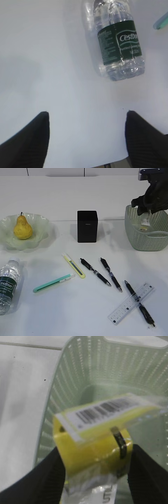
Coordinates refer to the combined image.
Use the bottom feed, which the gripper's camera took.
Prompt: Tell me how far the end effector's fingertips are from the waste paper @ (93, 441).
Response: 2.9 centimeters.

